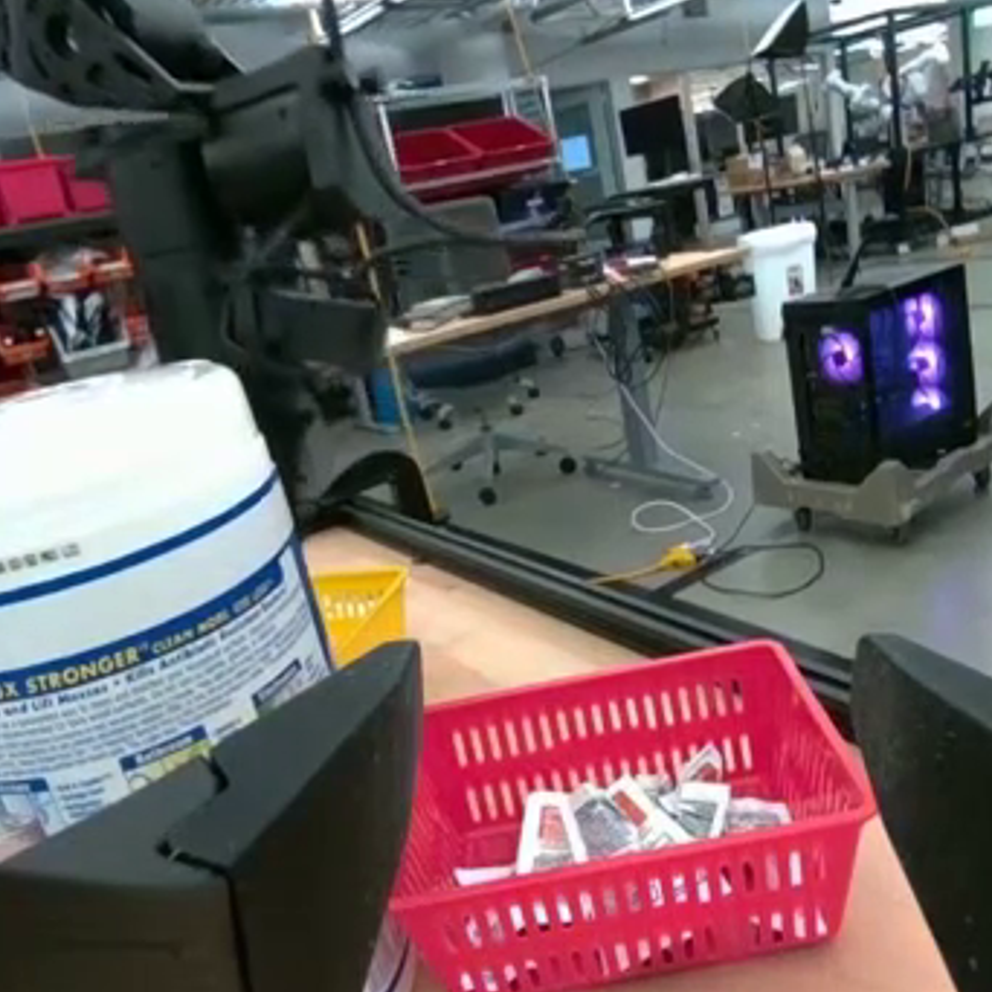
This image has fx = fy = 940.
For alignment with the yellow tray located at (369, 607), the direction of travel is left.
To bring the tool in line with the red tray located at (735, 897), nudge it right.
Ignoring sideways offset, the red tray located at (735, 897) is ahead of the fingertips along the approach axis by 13cm.
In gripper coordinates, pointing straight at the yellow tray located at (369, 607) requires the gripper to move down.
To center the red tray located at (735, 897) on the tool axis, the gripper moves 5cm to the right and 15cm down.
